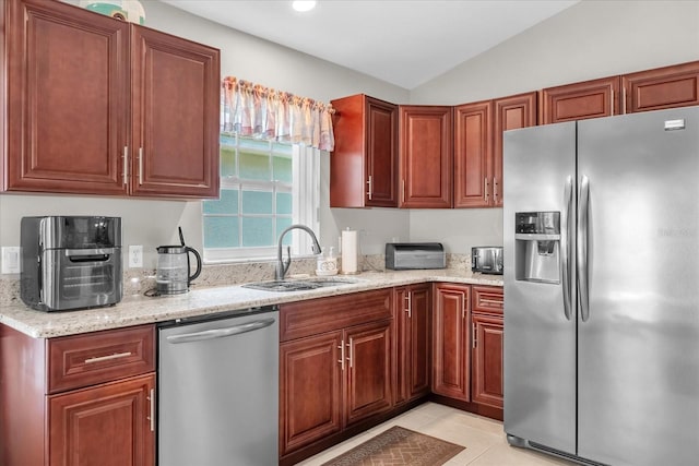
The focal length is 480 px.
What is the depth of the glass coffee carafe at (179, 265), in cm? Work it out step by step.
Edges: (178, 226), (178, 294)
True size ≈ 34.0 cm
Size in the image = 294 - 226 = 68 px
Depth = focal length * true size / size in the image = 480 * 34.0 / 68 = 240.0 cm
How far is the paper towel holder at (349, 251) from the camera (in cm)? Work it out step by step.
Edges: (348, 228), (347, 274)
True size ≈ 34.3 cm
Size in the image = sqrt((348 - 347)^2 + (274 - 228)^2) = 46 px
Depth = focal length * true size / size in the image = 480 * 34.3 / 46 = 357.9 cm
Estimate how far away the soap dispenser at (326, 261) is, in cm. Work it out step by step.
Edges: (330, 246), (330, 275)
True size ≈ 20.9 cm
Size in the image = 275 - 246 = 29 px
Depth = focal length * true size / size in the image = 480 * 20.9 / 29 = 345.9 cm
